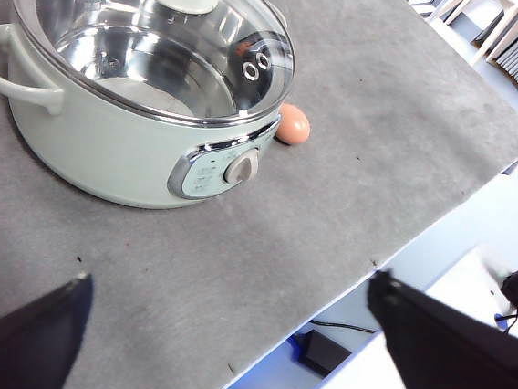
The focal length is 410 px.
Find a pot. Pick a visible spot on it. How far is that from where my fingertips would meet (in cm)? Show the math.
Where the fingertips would meet: pixel (232, 285), depth ≈ 13.3 cm
Pot: pixel (108, 138), depth ≈ 30.3 cm
Forward = object depth − fingertip depth = 30.3 − 13.3 = 17.0 cm
Right of the fingertips ≈ -9.0 cm
Down from the fingertips ≈ -7.4 cm
Distance = √(forward² + right² + down²) = √(17.0² + (-9.0)² + (-7.4)²) = 20.6 cm
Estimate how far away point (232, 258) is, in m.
0.413
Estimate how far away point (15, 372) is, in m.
0.092
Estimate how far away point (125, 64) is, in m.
0.464
